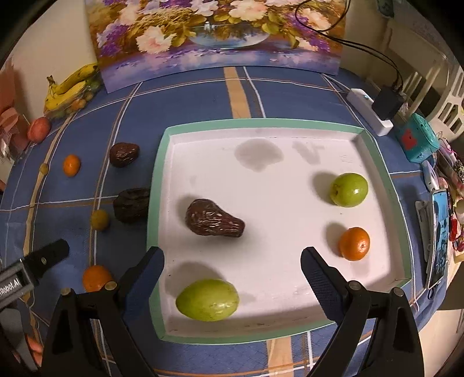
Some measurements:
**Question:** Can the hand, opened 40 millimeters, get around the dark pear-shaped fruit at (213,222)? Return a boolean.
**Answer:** True

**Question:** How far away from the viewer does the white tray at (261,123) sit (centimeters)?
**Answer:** Approx. 20.6 centimeters.

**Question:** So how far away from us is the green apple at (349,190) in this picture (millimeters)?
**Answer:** Approx. 156 millimeters.

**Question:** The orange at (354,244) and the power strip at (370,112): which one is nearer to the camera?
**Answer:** The orange.

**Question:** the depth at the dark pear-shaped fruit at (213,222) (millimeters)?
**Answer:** Approx. 151 millimeters.

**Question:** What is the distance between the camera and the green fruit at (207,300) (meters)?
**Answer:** Approx. 0.118 meters.

